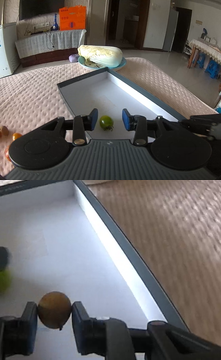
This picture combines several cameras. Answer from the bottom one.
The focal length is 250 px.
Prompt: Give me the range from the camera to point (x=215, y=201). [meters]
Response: Roughly 0.363 meters.

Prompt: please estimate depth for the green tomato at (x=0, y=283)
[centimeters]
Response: Somewhere near 22.2 centimeters.

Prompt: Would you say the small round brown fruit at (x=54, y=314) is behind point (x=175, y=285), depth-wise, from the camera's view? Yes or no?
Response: No

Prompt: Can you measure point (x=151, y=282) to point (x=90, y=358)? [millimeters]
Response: I'd say 75 millimeters.

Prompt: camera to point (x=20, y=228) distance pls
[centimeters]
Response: It's about 30.0 centimeters away.

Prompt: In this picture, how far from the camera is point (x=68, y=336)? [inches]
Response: It's roughly 7.9 inches from the lens.

